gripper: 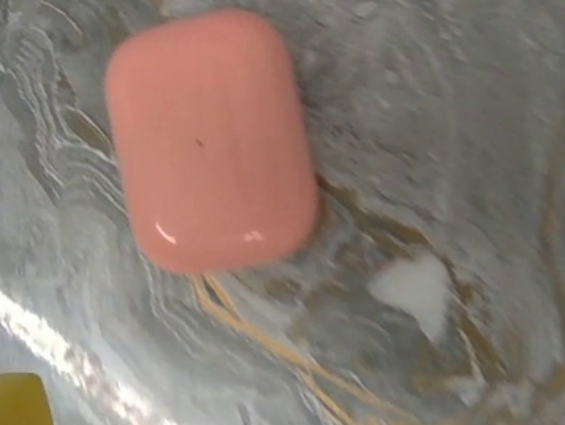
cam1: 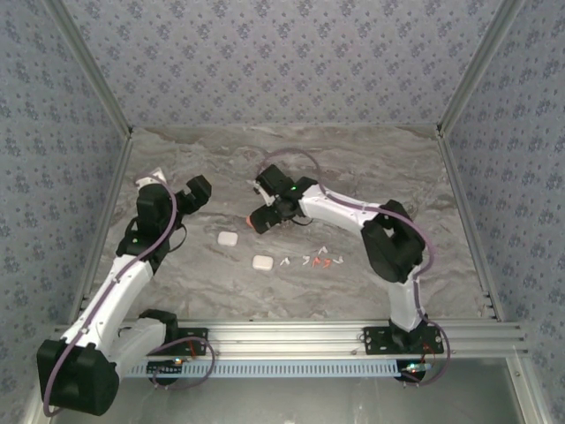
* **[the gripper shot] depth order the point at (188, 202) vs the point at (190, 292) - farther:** point at (190, 292)
